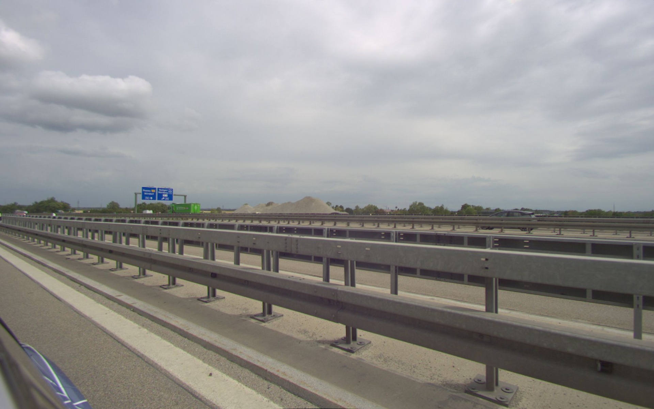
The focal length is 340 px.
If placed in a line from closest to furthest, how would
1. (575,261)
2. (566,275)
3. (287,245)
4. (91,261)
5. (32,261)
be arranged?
(575,261) < (566,275) < (91,261) < (32,261) < (287,245)

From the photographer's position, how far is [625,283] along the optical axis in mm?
6665

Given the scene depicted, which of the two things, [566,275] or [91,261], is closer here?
[566,275]

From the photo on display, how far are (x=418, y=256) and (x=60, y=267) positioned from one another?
9957 mm

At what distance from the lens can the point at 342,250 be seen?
12.6 metres

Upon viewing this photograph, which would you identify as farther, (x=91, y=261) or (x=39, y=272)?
(x=91, y=261)

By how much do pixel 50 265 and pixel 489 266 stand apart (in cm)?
1140

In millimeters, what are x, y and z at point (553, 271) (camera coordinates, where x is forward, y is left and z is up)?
(7966, -5430, -1552)

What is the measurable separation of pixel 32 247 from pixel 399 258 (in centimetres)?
1426

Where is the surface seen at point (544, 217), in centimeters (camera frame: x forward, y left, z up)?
(1951, -1279, -80)

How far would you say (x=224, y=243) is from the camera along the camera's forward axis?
16.2 m

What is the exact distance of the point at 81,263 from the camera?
358 inches

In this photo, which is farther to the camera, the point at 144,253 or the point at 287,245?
the point at 287,245

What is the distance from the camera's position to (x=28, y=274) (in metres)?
8.36

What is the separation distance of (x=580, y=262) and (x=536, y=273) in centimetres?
684

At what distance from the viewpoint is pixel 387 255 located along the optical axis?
11226 mm

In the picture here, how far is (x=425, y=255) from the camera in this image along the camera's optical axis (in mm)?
10908

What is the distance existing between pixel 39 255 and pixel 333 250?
9778mm

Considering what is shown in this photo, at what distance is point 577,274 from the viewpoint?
772cm

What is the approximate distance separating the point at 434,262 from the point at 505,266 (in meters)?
1.75

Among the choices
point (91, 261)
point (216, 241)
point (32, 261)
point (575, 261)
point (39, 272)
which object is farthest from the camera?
point (216, 241)

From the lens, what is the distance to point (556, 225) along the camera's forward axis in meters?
16.9

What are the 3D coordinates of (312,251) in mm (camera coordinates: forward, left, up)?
(12569, 347, -1715)
